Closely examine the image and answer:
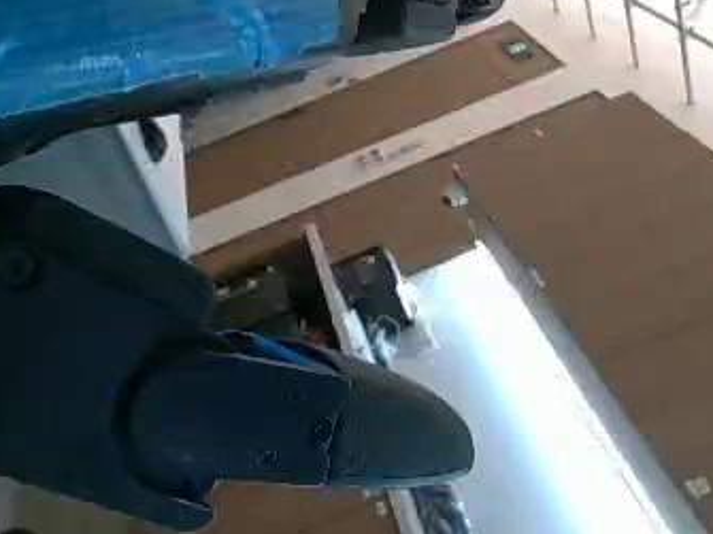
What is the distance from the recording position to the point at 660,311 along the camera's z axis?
2.499 m

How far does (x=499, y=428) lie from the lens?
2598 millimetres

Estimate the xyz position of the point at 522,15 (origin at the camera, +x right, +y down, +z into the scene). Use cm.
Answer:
(91.8, -138.9, 455.3)

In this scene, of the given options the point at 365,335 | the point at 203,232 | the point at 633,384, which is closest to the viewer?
the point at 633,384

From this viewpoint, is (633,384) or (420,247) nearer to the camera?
(633,384)

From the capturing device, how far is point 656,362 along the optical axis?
2.363 metres

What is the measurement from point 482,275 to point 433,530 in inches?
43.27

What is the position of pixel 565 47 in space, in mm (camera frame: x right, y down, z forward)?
(1046, -1101, 4136)

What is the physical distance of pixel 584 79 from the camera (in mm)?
3860

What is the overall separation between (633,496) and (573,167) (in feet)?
4.568

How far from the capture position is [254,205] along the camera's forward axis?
3.928 meters

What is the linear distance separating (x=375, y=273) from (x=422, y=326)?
30.0 cm

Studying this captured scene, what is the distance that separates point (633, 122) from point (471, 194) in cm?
71.5

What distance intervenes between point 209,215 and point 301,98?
99.1 centimetres

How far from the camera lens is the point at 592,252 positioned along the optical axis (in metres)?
2.803

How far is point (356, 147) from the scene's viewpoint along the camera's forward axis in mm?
4033

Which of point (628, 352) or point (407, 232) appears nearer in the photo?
point (628, 352)

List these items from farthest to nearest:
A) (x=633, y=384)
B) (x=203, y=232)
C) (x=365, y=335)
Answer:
1. (x=203, y=232)
2. (x=365, y=335)
3. (x=633, y=384)

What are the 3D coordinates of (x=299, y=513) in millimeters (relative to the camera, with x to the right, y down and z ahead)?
(-163, 704, 2413)

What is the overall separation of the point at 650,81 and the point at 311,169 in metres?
1.603

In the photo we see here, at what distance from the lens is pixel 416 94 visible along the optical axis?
4.245m

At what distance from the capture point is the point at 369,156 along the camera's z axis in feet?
12.875

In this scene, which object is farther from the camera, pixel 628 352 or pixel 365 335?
pixel 365 335
